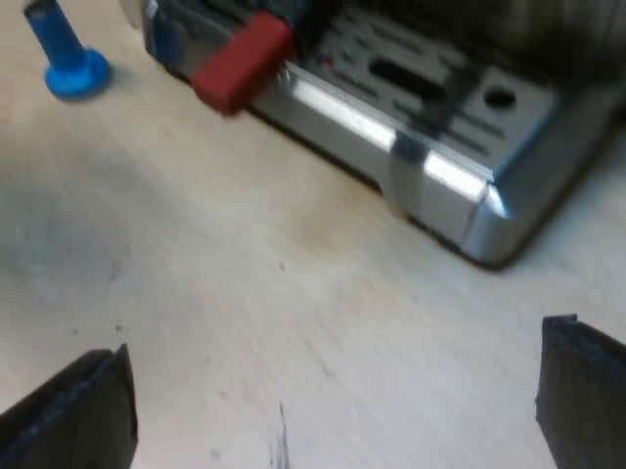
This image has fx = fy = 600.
Looking through the camera, the surface at (187, 90) is about 471 millimeters away.
The camera sees the surface at (26, 224) at a depth of 412 millimeters.
The surface at (415, 148) sits 348 millimeters from the camera.
Measured from the camera, the surface at (489, 121) is 351 millimeters away.
From the look of it, the surface at (385, 83) is 376 millimeters from the camera.
In the comparison between the surface at (44, 135) and the surface at (532, 21), the closer to the camera is the surface at (532, 21).
